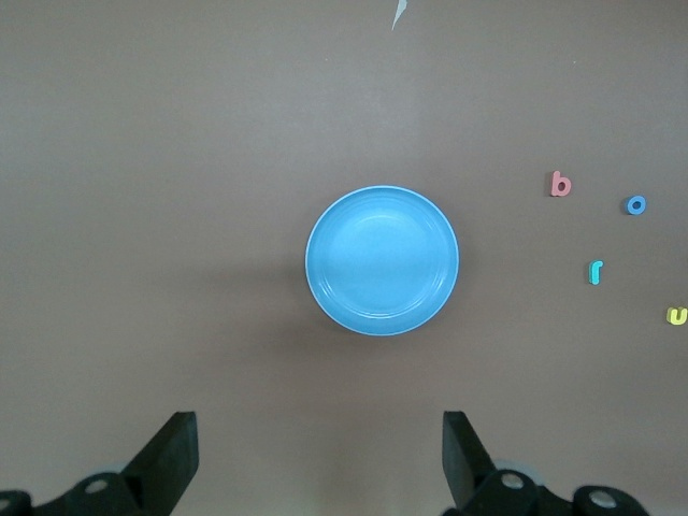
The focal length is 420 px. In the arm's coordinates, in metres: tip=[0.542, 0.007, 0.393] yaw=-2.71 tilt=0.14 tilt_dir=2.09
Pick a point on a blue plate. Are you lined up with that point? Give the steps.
Blue plate: pixel (382, 260)
Where the gripper would land: (335, 242)
Offset right in the image ~ 0.061 m
Offset up in the image ~ -0.026 m
Image right, in the arm's axes = (cos(yaw), sin(yaw)) = (cos(-2.71), sin(-2.71)) = (-0.908, -0.418)
Image up, in the arm's axes = (-sin(yaw), cos(yaw)) = (0.418, -0.908)
Move = offset right * image right + offset up * image up = 0.061 * (-0.908, -0.418) + (-0.026) * (0.418, -0.908) = (-0.066, -0.002) m
Goal = tip + move = (0.542, 0.007) + (-0.066, -0.002) = (0.476, 0.005) m
Distance to move = sqrt((-0.066)**2 + (-0.002)**2) = 0.066 m
Lined up (within 0.02 m)? 0.066 >= 0.02, so no
